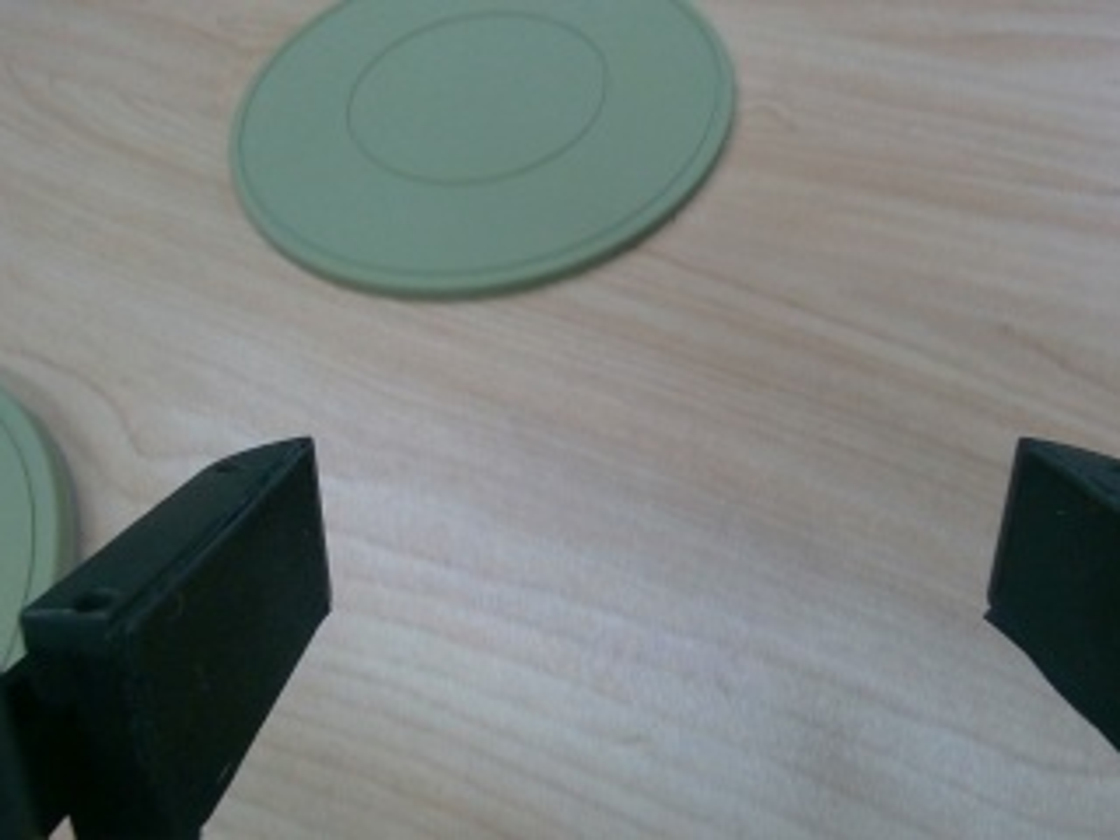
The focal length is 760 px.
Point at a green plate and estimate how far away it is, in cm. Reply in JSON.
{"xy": [477, 138], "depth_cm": 23.8}
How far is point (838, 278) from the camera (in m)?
0.20
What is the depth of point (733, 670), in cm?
15.5
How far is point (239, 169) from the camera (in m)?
0.24
